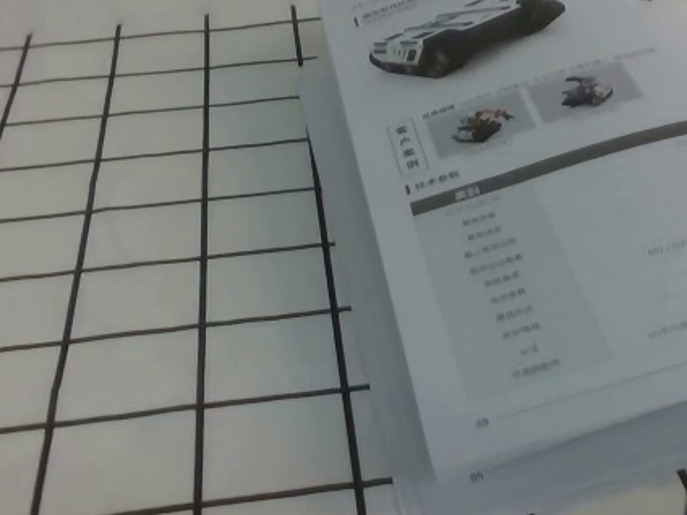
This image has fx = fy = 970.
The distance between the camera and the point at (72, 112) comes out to 50.9 centimetres.
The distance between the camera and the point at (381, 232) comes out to 36.1 centimetres.
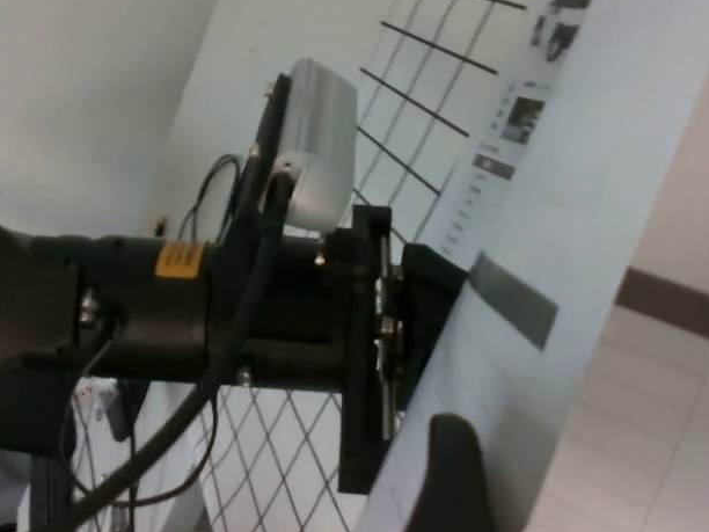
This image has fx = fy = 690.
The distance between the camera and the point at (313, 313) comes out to 26.7 centimetres.
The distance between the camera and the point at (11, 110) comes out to 128.6 centimetres.
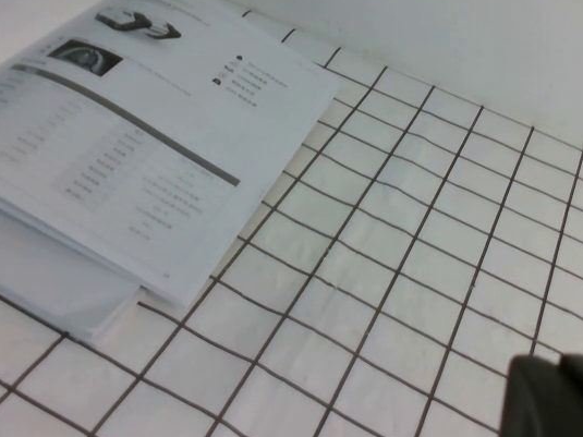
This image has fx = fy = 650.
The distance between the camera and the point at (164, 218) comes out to 41.7 centimetres.
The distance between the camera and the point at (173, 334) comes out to 37.5 centimetres.
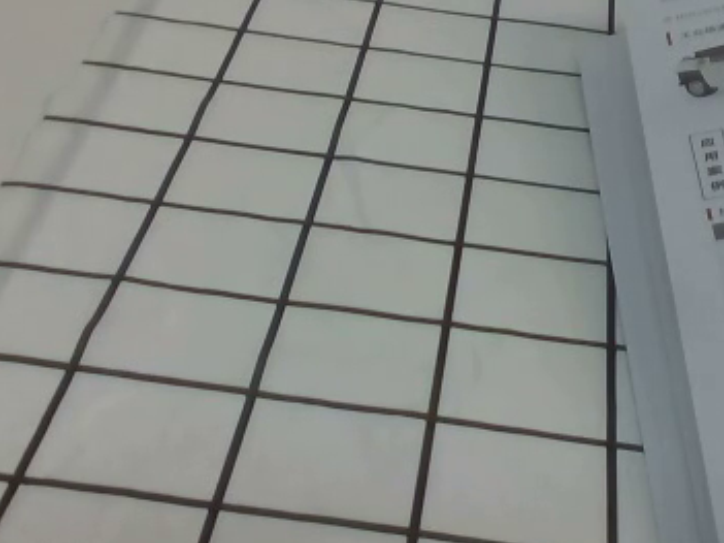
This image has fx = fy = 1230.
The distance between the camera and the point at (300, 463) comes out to 33.2 centimetres.
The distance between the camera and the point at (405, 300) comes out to 38.7 centimetres.
